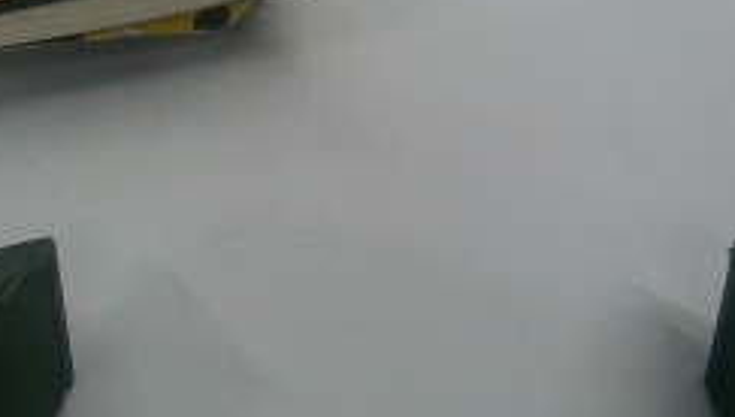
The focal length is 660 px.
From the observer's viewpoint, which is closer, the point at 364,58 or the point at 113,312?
the point at 113,312

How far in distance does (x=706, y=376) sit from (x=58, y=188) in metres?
0.104

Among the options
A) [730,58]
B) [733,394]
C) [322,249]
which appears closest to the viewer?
[733,394]

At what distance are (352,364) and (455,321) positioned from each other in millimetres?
17

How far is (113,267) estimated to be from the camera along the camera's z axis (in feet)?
0.331

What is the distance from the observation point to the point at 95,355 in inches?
3.72

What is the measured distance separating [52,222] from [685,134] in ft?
0.357

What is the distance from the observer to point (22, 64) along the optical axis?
4.68 inches

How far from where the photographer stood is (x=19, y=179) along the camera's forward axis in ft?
0.352

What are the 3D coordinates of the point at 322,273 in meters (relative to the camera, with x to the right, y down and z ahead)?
(-0.007, 0.010, 0.102)

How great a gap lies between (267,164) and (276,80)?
1.8 centimetres

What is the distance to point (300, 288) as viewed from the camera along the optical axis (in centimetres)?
10.1

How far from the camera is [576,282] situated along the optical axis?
10.4cm

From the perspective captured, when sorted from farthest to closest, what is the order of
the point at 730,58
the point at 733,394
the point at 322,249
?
the point at 730,58, the point at 322,249, the point at 733,394

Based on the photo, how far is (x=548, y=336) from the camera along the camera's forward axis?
3.93 inches

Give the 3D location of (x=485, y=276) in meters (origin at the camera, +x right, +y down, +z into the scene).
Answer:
(0.018, 0.011, 0.104)

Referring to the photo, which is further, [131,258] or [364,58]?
[364,58]

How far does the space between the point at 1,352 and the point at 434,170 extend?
0.071 m

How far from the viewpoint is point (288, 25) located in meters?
0.126

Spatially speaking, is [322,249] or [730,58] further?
[730,58]

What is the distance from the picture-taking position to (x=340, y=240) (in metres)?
0.105

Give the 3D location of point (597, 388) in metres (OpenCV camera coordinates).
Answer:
(0.033, 0.026, 0.096)

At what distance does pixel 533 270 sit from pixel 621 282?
14 millimetres
